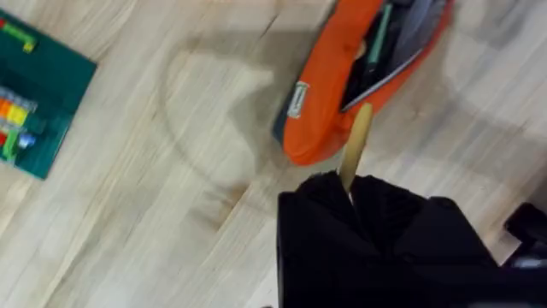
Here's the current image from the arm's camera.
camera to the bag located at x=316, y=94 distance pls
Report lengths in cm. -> 30.6 cm
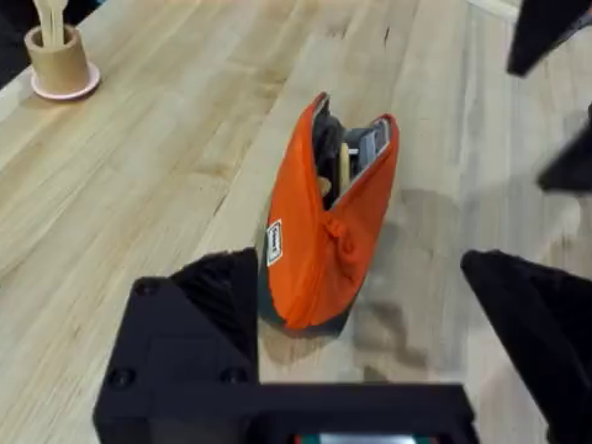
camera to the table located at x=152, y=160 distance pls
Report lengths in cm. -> 47.4 cm
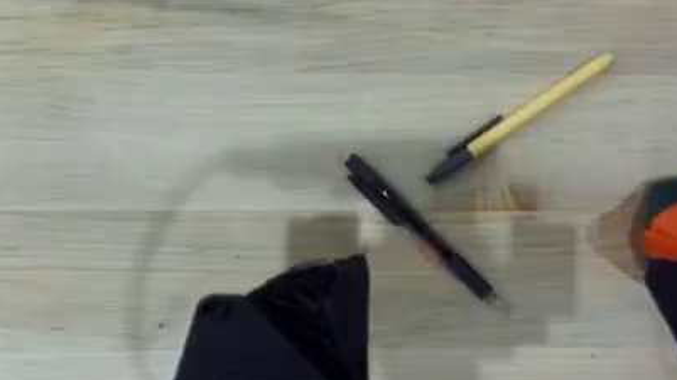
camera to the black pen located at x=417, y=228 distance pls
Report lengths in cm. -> 40.4 cm
